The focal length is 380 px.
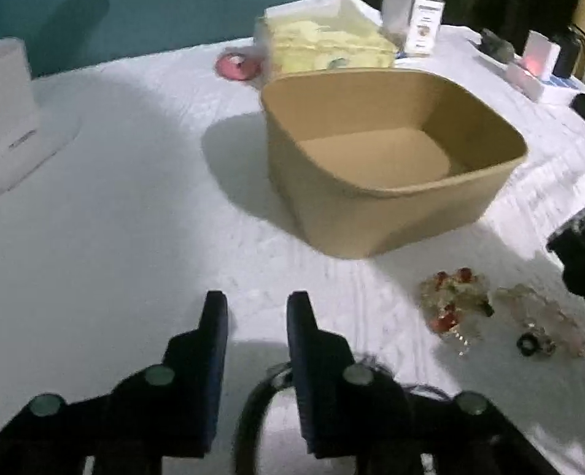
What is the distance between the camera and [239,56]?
349 mm

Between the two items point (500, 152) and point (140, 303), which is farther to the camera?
point (500, 152)

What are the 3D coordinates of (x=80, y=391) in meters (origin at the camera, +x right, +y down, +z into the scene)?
(-0.087, 0.067, 0.131)

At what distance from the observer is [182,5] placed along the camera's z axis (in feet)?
1.072

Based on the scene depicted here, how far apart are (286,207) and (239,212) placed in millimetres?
28

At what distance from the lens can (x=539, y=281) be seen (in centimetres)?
20.8

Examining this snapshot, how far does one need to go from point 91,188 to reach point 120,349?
11.3 centimetres

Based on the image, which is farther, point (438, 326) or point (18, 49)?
point (18, 49)

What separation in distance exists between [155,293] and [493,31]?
1.246 m

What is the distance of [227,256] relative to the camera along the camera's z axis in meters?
0.193

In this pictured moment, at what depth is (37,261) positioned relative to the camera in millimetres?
168

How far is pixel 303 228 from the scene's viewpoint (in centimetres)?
19.8

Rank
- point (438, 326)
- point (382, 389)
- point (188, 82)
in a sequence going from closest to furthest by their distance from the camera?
point (382, 389), point (438, 326), point (188, 82)

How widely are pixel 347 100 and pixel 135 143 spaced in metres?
0.155

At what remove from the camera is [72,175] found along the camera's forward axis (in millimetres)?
215

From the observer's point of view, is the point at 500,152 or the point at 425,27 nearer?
the point at 500,152

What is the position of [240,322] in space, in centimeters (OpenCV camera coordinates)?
(-2.3, 3.9, 16.9)

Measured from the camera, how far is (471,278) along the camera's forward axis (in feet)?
0.583

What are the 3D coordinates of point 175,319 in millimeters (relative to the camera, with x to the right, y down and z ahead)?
(-53, 38, 164)

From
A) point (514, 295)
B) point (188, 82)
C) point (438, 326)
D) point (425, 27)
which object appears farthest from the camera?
point (425, 27)

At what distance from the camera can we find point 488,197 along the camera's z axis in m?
0.216

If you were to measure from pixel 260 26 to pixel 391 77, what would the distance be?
0.469 ft

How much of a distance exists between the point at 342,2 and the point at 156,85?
0.618 feet
